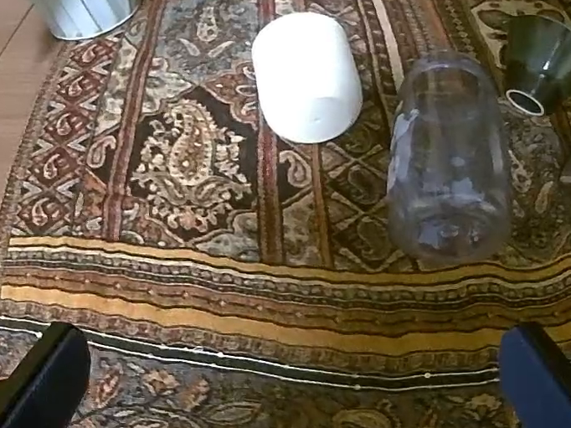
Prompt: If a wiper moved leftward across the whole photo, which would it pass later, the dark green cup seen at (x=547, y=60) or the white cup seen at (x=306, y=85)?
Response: the white cup

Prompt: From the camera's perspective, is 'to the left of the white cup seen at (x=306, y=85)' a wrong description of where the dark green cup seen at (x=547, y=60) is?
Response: yes

